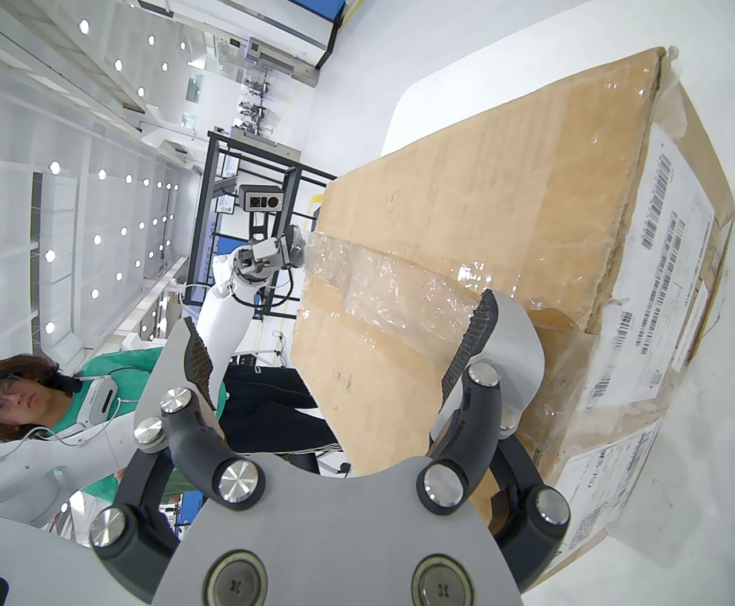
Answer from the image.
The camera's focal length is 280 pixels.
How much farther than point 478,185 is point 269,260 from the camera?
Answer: Estimated 0.29 meters.
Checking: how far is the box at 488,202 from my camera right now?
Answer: I'd say 0.13 meters.
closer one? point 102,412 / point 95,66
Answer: Point 102,412, it seems.
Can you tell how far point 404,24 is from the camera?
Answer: The camera is 1.99 meters from point 404,24.
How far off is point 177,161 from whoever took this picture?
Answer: It's roughly 4.88 meters from the lens.
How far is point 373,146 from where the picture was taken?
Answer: About 2.15 meters.
